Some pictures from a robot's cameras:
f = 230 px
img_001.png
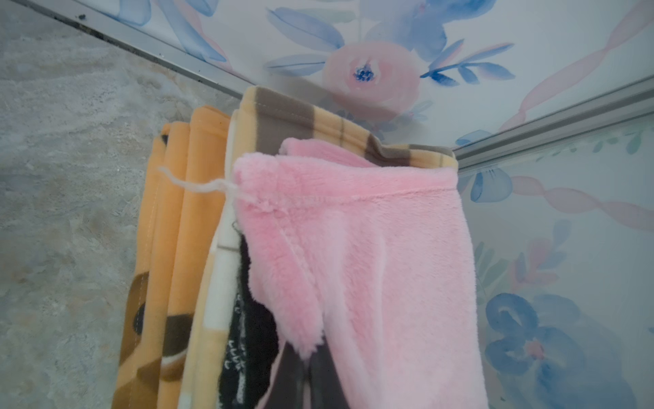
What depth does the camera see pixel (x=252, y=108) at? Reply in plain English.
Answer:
Pixel (x=252, y=108) sits about 21.7 centimetres away.
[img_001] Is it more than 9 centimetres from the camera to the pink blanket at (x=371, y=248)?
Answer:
Yes.
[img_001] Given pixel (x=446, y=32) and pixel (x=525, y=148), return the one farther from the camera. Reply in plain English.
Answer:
It's pixel (x=525, y=148).
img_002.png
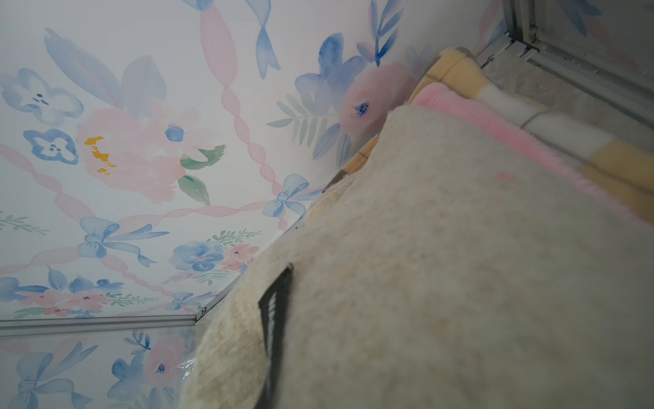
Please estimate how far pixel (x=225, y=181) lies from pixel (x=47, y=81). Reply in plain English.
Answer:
Roughly 26.2 centimetres.
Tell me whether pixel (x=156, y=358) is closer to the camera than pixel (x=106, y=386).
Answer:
No.
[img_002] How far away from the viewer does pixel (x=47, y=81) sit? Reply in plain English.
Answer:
The camera is 28.6 centimetres from pixel (x=47, y=81).
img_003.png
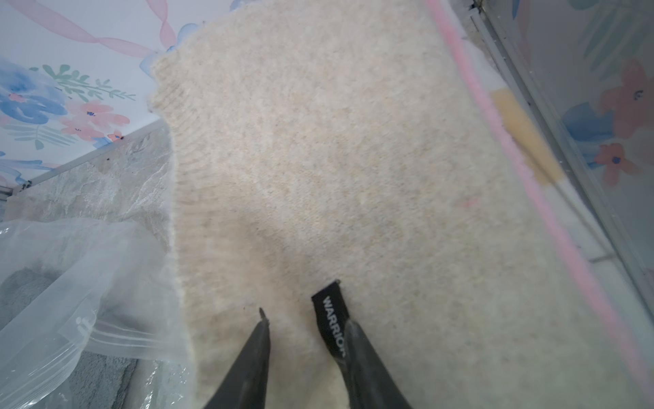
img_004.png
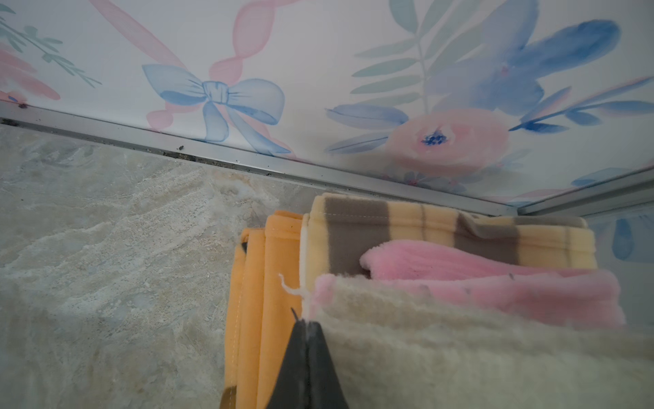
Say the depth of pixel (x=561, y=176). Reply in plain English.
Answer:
31.6 centimetres, roughly.
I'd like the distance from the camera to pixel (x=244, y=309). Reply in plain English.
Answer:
That's 23.6 centimetres.
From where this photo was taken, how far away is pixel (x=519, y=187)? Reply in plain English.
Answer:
Its depth is about 35.4 centimetres.
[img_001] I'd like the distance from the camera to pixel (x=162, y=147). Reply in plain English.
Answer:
Roughly 23.8 centimetres from the viewpoint.
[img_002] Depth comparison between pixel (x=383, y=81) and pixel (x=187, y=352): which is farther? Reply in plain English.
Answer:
Pixel (x=187, y=352), I'd say.
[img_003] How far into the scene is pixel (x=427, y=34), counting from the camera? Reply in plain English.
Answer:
Roughly 12.4 centimetres.
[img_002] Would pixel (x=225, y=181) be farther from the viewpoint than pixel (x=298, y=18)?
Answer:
Yes.
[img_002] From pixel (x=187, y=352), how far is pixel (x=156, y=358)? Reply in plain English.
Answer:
Approximately 10.0 centimetres.
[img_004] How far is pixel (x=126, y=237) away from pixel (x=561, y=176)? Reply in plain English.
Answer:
Just about 56.5 centimetres.
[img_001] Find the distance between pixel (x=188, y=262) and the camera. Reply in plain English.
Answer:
The camera is 21.3 centimetres from pixel (x=188, y=262).
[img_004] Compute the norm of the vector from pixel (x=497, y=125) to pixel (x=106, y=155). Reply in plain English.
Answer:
The distance is about 46.2 centimetres.
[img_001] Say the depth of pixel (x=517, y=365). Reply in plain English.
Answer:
Close to 31.1 centimetres.
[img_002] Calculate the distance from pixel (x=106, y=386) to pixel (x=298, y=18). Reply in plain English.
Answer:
It comes to 100.1 centimetres.
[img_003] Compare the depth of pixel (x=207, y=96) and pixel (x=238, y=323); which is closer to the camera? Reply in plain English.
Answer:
Pixel (x=238, y=323) is in front.
